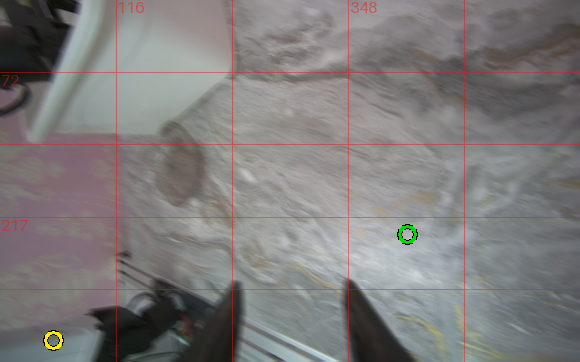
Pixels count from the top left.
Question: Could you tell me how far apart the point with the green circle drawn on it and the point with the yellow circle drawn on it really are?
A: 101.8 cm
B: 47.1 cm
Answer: B

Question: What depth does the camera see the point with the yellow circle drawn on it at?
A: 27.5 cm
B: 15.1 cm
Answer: A

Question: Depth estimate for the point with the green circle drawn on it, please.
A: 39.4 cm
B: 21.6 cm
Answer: B

